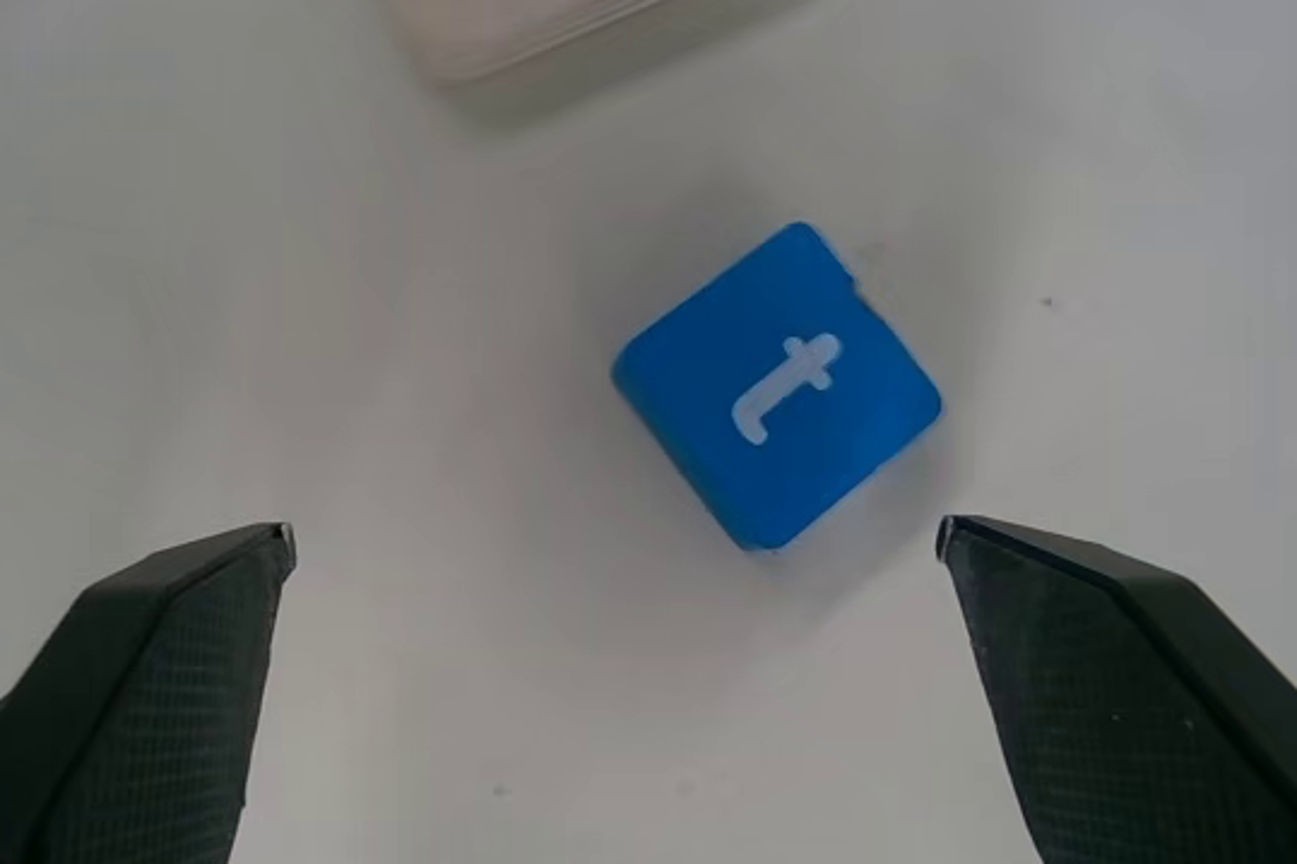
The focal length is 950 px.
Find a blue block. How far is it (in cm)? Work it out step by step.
Position in the image: (778, 391)
Edge pixels: (703, 290), (852, 488)
Apparent size = sqrt((852 - 703)^2 + (488 - 290)^2) = 248 px
Real size ≈ 3.1 cm
Depth = focal length * real size / apparent size = 950 * 3.1 / 248 = 11.9 cm
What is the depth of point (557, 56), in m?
0.13
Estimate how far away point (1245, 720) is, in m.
0.06
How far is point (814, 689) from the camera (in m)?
0.12
